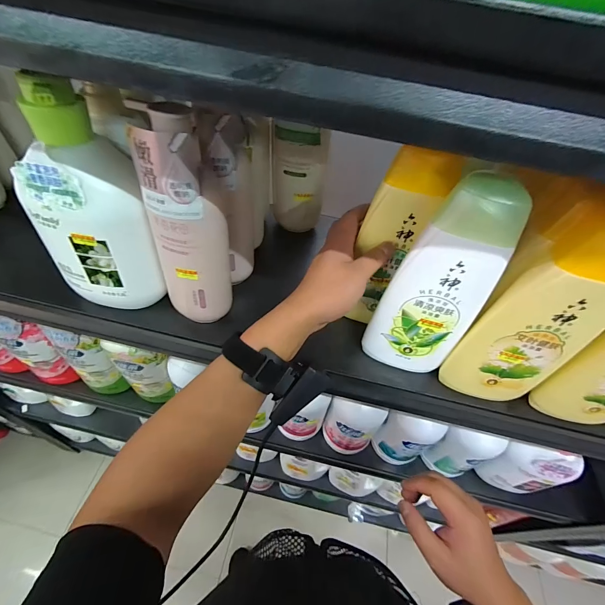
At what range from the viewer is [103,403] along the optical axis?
0.697m

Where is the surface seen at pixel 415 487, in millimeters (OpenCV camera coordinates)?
(123, 201, 344)

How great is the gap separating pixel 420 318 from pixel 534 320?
0.290 feet

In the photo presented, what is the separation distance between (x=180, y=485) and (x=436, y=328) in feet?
0.872

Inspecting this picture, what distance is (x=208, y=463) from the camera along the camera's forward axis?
0.281m

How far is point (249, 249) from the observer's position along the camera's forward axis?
0.389m

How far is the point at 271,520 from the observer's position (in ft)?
3.988

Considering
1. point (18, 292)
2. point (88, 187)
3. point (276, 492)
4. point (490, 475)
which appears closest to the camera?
point (88, 187)

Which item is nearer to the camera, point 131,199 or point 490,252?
point 490,252

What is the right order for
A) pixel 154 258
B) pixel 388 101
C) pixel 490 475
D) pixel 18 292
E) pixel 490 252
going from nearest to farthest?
1. pixel 388 101
2. pixel 490 252
3. pixel 154 258
4. pixel 18 292
5. pixel 490 475

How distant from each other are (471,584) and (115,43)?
1.591 feet

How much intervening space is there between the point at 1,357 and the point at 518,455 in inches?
37.18

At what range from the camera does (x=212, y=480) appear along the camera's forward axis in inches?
11.43

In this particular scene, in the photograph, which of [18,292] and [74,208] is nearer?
[74,208]

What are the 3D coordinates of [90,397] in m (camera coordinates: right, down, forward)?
(-0.458, 0.205, 0.682)

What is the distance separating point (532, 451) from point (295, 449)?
0.397 meters

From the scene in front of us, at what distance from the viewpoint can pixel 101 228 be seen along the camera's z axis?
29.1cm

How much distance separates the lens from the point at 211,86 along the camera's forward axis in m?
0.154

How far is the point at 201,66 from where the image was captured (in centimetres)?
15.2

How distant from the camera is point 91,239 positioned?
0.971 feet

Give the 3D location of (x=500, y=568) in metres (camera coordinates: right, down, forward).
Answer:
(0.193, 0.260, 0.309)

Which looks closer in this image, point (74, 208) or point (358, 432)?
point (74, 208)

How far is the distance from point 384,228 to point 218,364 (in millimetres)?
204
